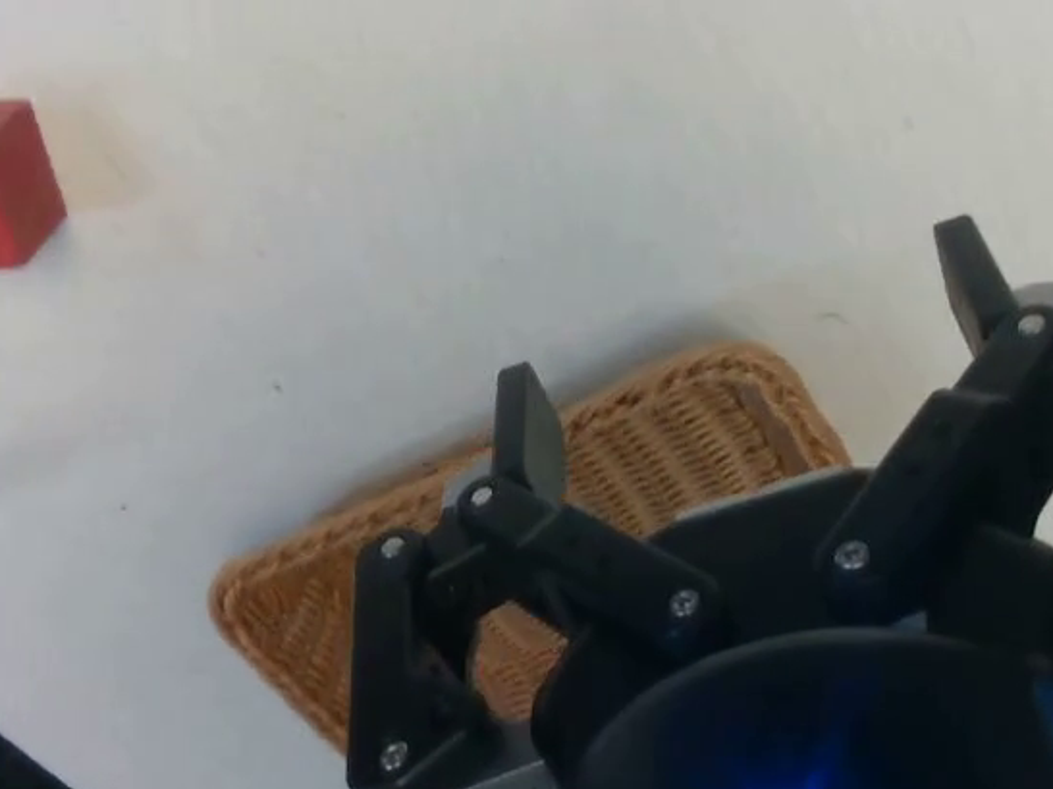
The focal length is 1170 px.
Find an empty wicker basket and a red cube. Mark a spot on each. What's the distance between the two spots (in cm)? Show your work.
Empty wicker basket: at (641, 463), depth ≈ 56.1 cm
Red cube: at (8, 182), depth ≈ 44.3 cm
Offset in the image plane ≈ 26.3 cm
Depth offset = 56.1 - 44.3 = 11.8 cm
Straight-line distance = √(offset in the image plane² + depth offset²) = √(26.3² + 11.8²) = 28.8 cm
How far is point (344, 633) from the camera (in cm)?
61.3
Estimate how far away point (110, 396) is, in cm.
54.9
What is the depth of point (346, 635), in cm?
61.3
